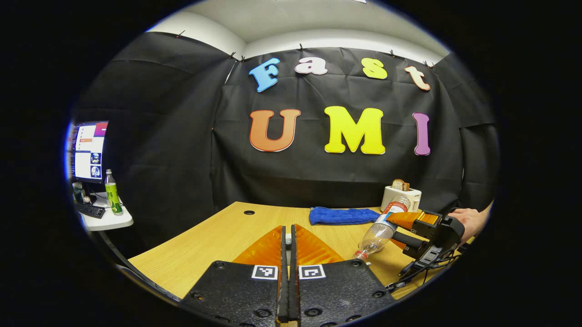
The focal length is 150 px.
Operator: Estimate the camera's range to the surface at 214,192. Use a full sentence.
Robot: The picture puts the surface at 214,192 at a depth of 81.9 cm.
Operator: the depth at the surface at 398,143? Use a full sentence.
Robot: The surface at 398,143 appears at a camera distance of 63.5 cm.
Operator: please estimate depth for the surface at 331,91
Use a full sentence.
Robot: The camera sees the surface at 331,91 at a depth of 74.8 cm.
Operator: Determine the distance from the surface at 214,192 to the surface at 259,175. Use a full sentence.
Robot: A string stretched from the surface at 214,192 to the surface at 259,175 would measure 33.2 cm.
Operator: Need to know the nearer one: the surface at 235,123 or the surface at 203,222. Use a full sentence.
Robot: Comparing the surface at 235,123 with the surface at 203,222, the nearer to the camera is the surface at 203,222.
